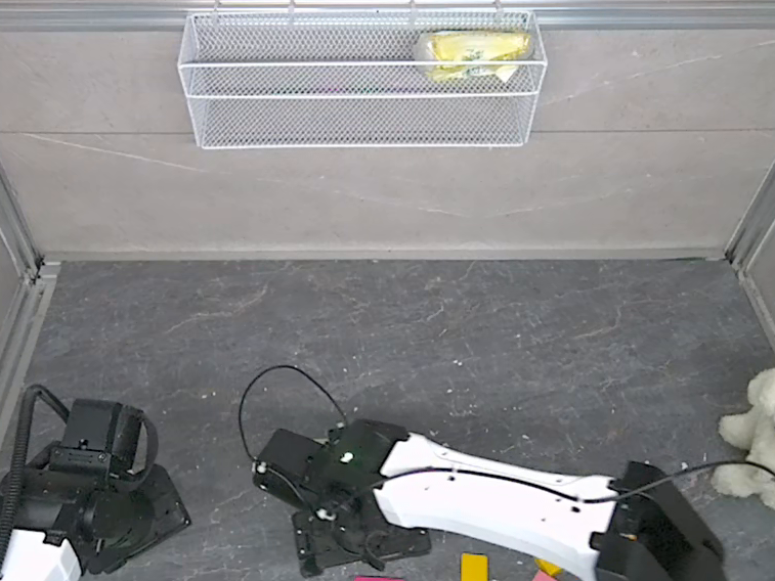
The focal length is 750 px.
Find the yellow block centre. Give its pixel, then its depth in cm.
(473, 579), 87.8 cm
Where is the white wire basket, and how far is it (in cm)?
(417, 84), 90.8 cm
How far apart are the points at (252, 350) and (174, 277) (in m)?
0.203
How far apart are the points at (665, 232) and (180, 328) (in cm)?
80.7
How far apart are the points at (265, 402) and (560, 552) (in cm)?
59.9
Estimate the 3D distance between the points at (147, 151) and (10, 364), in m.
0.384
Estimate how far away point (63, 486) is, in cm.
55.5
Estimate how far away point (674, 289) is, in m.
1.195
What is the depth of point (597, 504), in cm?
51.4
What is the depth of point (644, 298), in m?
1.184
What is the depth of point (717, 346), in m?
1.118
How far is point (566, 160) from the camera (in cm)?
111.9
